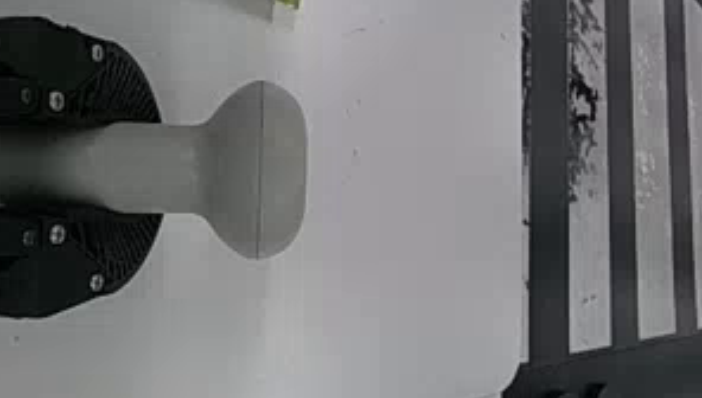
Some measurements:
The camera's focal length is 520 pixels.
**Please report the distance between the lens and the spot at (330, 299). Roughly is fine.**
Approximately 34 centimeters.

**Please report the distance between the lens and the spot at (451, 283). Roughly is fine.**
Approximately 42 centimeters.

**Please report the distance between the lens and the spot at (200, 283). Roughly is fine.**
Approximately 28 centimeters.

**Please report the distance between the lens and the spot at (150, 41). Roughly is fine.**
Approximately 26 centimeters.

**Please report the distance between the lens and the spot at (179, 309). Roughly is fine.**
Approximately 27 centimeters.

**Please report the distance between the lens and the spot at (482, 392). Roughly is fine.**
Approximately 45 centimeters.

